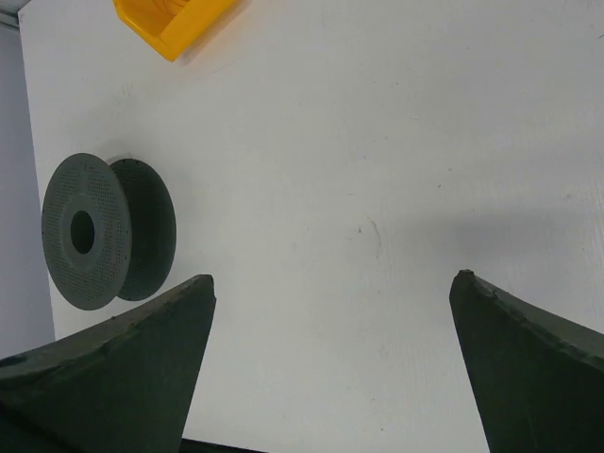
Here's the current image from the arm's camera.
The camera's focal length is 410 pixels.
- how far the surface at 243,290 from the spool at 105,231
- 184 mm
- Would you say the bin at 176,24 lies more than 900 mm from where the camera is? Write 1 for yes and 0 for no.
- 0
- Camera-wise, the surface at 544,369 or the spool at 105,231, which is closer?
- the surface at 544,369
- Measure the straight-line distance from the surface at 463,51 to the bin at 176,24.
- 311 mm
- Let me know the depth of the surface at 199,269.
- 513 mm
